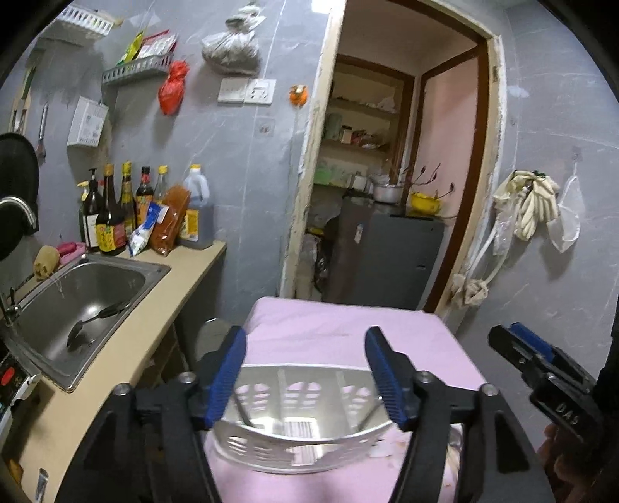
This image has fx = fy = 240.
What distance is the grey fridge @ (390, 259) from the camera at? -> 122.2 cm
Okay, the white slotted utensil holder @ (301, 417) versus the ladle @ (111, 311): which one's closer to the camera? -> the white slotted utensil holder
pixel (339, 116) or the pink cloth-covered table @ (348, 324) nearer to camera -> the pink cloth-covered table @ (348, 324)
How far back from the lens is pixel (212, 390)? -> 7.2 cm
